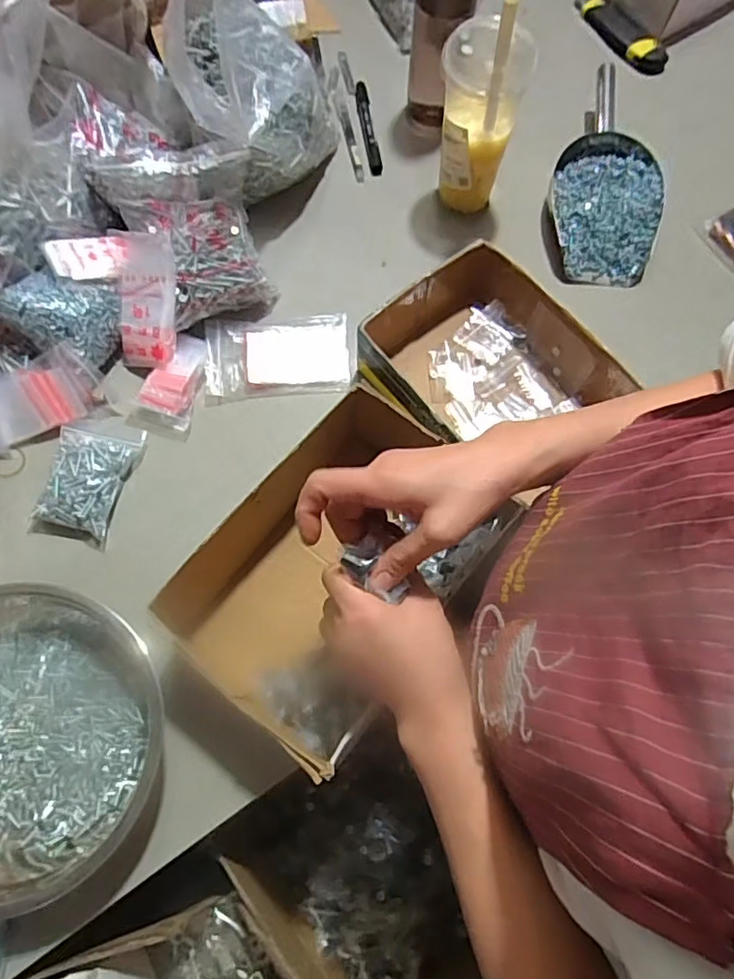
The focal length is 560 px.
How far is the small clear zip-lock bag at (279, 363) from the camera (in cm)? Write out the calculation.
Edges: (205, 365), (352, 356)
Physical size across the view ≈ 16.2 cm
Apparent size = sqrt((352 - 205)^2 + (365 - 356)^2) = 147 px
Depth = focal length * physical size / apparent size = 560 * 16.2 / 147 = 61.7 cm
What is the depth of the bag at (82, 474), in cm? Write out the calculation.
Edges: (112, 415), (70, 535)
Physical size across the view ≈ 12.9 cm
Apparent size = sqrt((112 - 70)^2 + (535 - 415)^2) = 127 px
Depth = focal length * physical size / apparent size = 560 * 12.9 / 127 = 56.9 cm
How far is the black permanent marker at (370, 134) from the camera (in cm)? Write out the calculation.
Edges: (357, 80), (378, 177)
Physical size across the view ≈ 12.3 cm
Apparent size = sqrt((378 - 357)^2 + (177 - 80)^2) = 99 px
Depth = focal length * physical size / apparent size = 560 * 12.3 / 99 = 69.6 cm
